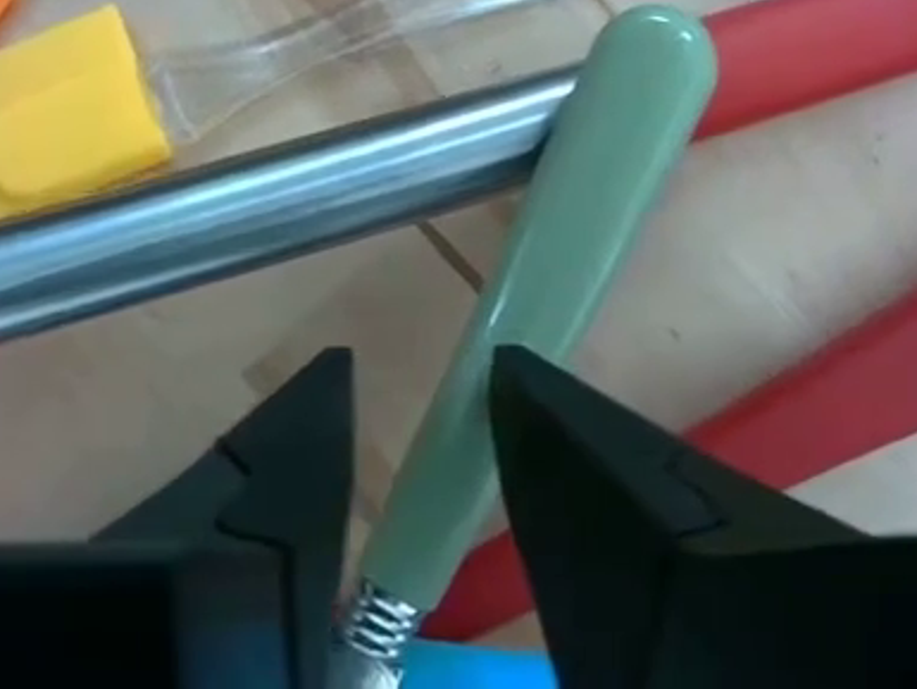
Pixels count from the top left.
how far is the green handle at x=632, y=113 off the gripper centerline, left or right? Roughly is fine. 3cm to the right
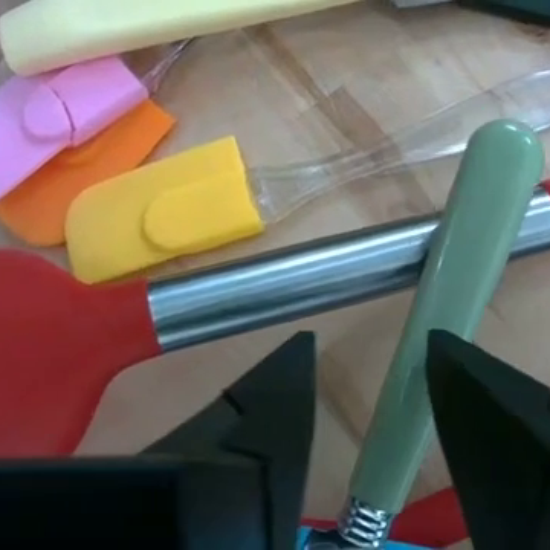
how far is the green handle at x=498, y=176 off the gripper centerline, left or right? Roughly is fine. 3cm to the right
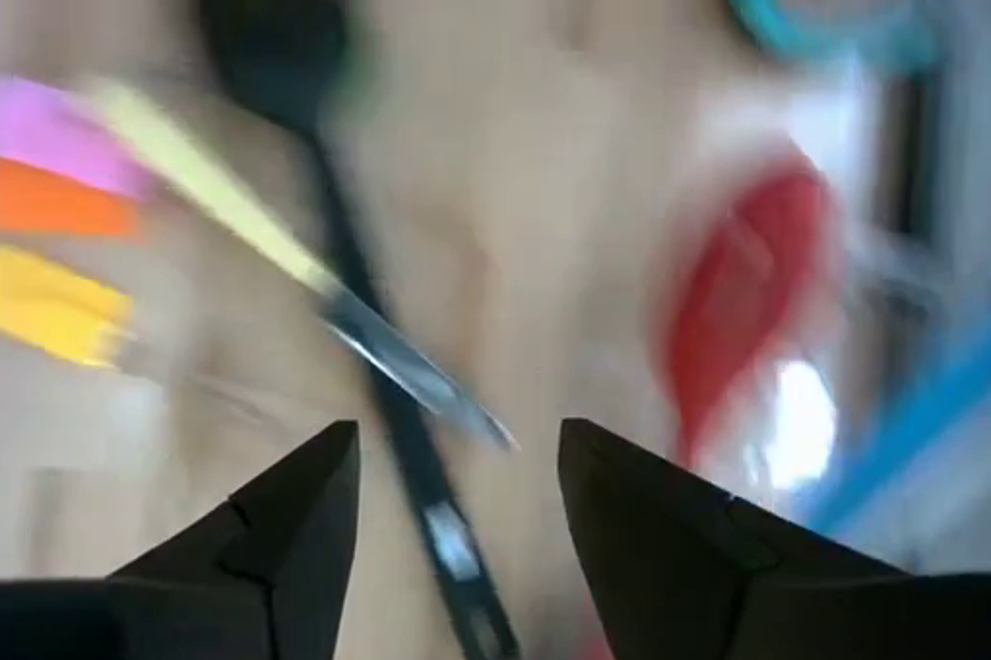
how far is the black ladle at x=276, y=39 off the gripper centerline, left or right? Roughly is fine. 7cm to the left
